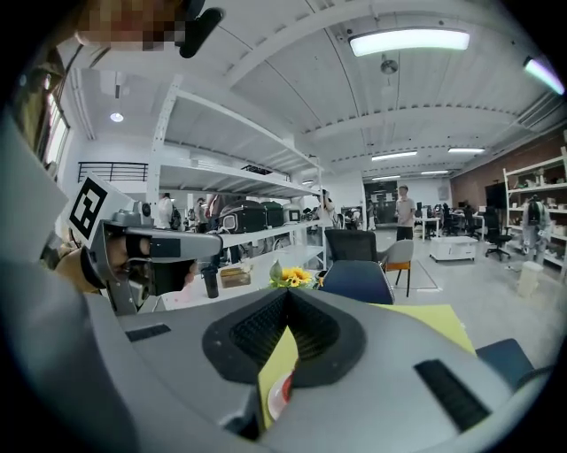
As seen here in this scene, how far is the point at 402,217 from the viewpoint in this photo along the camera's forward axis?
7.654 ft

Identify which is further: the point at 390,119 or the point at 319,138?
the point at 319,138

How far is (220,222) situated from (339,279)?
3.162ft

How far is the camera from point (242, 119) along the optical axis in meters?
0.823

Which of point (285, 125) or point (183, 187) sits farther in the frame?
point (285, 125)

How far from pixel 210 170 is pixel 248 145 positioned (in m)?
0.757

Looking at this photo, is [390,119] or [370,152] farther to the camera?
[370,152]

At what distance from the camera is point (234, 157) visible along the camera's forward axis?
4.753 ft

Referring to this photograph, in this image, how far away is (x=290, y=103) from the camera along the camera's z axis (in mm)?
1776

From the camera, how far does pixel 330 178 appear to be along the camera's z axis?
18.038 ft

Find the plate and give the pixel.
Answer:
(275,399)

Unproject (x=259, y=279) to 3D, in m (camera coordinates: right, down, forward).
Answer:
(-0.220, 0.455, 1.039)

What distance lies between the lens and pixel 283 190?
1.577 metres

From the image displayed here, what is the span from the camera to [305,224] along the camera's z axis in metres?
1.535

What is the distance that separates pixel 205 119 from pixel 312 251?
1.856 meters

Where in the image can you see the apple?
(288, 387)

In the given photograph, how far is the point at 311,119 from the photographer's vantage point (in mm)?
2215

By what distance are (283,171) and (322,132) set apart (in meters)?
1.394

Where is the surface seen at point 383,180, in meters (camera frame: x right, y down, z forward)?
(4.218, -1.864, 4.949)
